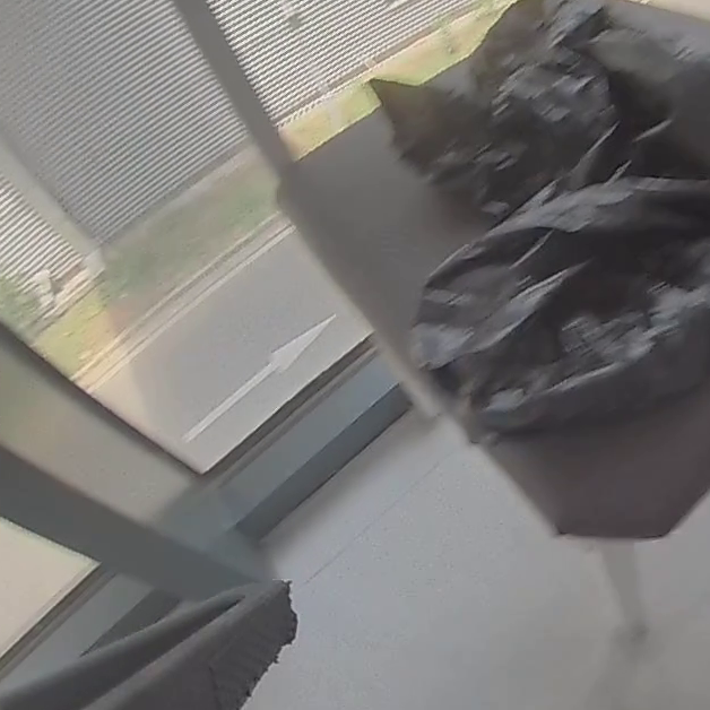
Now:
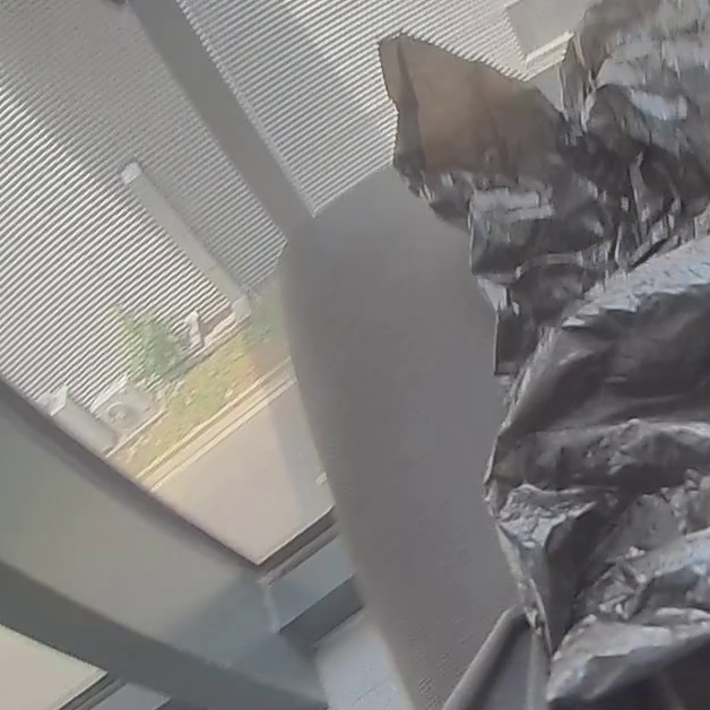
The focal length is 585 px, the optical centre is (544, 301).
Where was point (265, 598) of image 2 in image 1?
[215, 502]
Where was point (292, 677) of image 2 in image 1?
[252, 565]
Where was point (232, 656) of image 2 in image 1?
[204, 542]
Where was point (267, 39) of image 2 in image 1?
[262, 15]
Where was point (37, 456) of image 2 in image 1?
[26, 374]
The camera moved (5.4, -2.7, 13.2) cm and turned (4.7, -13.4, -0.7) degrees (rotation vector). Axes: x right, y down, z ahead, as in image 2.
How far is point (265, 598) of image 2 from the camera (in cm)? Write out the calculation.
Same point in image 1: (215, 502)
Lens distortion: too large to triangulate
Estimated depth: about 56.8 cm
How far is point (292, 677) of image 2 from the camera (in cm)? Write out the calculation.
Same point in image 1: (252, 565)
Lens distortion: too large to triangulate
Estimated depth: about 50.3 cm
